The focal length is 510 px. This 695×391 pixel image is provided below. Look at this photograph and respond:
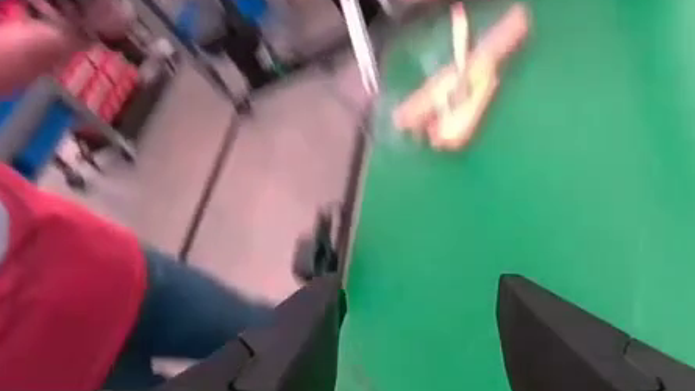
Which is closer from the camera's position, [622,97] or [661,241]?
[661,241]

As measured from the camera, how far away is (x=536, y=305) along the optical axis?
86 millimetres

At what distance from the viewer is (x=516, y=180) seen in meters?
0.489

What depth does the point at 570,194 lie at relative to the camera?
1.462 ft

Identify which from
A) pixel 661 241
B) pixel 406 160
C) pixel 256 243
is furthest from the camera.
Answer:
pixel 256 243

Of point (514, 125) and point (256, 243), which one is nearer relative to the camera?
point (514, 125)

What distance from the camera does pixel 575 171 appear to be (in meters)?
0.457

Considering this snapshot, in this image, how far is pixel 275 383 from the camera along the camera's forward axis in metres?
0.063

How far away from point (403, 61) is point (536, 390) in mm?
686

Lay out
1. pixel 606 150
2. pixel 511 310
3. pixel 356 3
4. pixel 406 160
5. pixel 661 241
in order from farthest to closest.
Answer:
pixel 356 3 > pixel 406 160 > pixel 606 150 > pixel 661 241 > pixel 511 310

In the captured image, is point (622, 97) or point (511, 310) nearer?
point (511, 310)

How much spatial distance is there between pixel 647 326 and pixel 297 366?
0.359 m

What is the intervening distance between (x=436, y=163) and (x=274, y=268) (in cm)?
142.2

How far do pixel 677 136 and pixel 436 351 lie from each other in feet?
0.900

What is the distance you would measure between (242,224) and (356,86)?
1.539 meters

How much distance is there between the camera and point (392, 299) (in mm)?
487

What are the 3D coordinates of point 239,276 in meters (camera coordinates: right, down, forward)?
(-0.420, 0.315, 1.998)

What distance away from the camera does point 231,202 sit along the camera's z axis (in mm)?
2359

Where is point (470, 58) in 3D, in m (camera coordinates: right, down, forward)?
(0.154, -0.170, 0.633)

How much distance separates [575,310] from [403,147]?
1.772 ft

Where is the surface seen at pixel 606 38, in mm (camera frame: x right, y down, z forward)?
(277, -167, 535)

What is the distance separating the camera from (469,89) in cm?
59.6

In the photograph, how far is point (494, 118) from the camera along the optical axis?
0.560m
